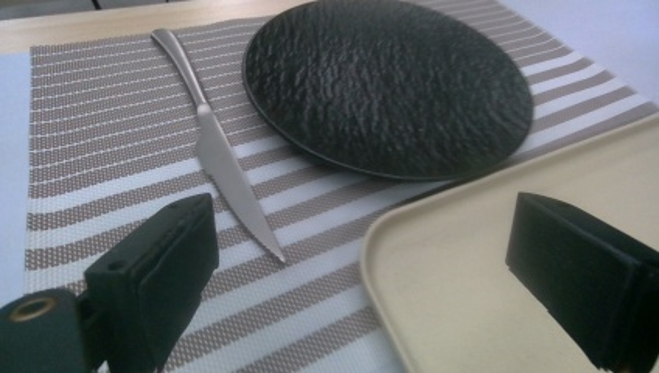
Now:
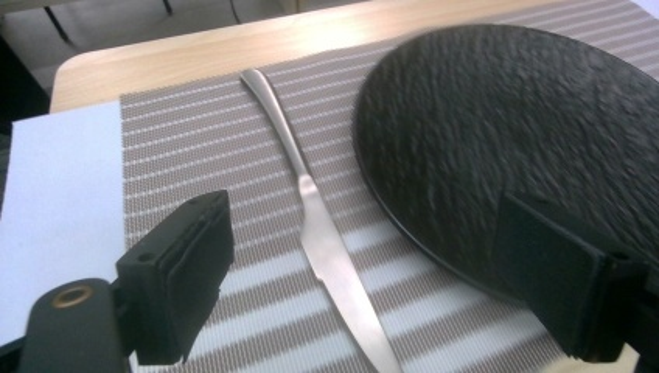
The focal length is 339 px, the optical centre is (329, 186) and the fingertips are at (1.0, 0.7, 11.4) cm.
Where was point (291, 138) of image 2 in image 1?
[195, 80]
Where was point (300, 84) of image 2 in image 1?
[206, 43]
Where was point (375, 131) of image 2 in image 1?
[263, 67]
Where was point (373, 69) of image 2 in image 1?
[265, 23]
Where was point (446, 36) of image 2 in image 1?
[331, 4]
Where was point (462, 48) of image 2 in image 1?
[343, 13]
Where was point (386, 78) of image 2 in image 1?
[276, 31]
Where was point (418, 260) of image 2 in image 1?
[301, 160]
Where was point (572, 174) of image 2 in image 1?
[424, 101]
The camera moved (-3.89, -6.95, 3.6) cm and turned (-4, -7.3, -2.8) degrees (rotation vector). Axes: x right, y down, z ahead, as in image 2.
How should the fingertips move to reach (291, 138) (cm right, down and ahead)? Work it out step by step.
Match in image 1: (195, 80)
Lens distortion: small
With the camera's turn undone = (195, 80) rotated by (4, 7.3, 2.8) degrees = (246, 53)
Parallax in y = 53 − 138 = -85 px
Pixels from centre = 53 − 186 = -133 px
Depth = (focal length × move down − pixels from centre × move ahead) / parallax = (339 × (-6.95) − (-133) × 3.6) / (-85) = (-2356.05 − (-478.8)) / (-85) = -1877.25 / (-85) = 22.1 cm
Right of the camera = (x − centre x) × depth / focal length = (291 − 329) × 22.1 / 339 = -2.5 cm
Down from the camera = (y − centre y) × depth / focal length = (138 − 186) × 22.1 / 339 = -3.1 cm
From the fingertips = (right, down, depth) − fingertips = (-2.5, -3.1, 22.1) − (1.0, 0.7, 11.4) = (-3.5, -3.8, 10.7) cm
Between the fingers? no
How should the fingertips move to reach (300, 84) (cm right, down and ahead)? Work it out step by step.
Match in image 1: (206, 43)
Lens distortion: small
With the camera's turn undone = (206, 43) rotated by (4, 7.3, 2.8) degrees = (257, 15)
Parallax in y = 15 − 84 = -69 px
Pixels from centre = 15 − 186 = -171 px
Depth = (focal length × move down − pixels from centre × move ahead) / parallax = (339 × (-6.95) − (-171) × 3.6) / (-69) = (-2356.05 − (-615.6)) / (-69) = -1740.45 / (-69) = 25.2 cm
Right of the camera = (x − centre x) × depth / focal length = (300 − 329) × 25.2 / 339 = -2.2 cm
Down from the camera = (y − centre y) × depth / focal length = (84 − 186) × 25.2 / 339 = -7.6 cm
From the fingertips = (right, down, depth) − fingertips = (-2.2, -7.6, 25.2) − (1.0, 0.7, 11.4) = (-3.2, -8.3, 13.8) cm
Between the fingers? no
